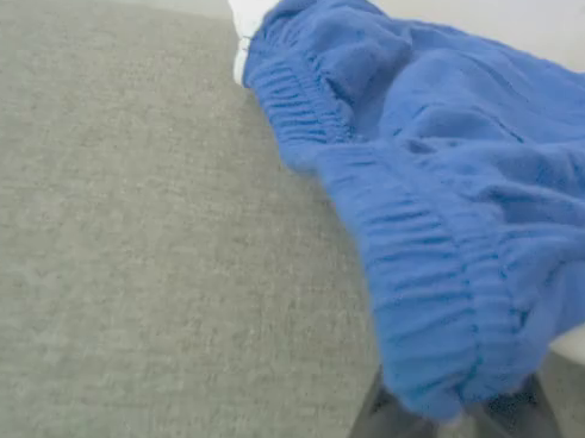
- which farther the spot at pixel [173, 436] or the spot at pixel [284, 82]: spot at pixel [284, 82]
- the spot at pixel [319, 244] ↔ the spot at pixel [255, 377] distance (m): 0.050
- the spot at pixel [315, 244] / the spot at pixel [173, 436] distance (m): 0.069
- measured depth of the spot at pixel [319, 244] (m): 0.189
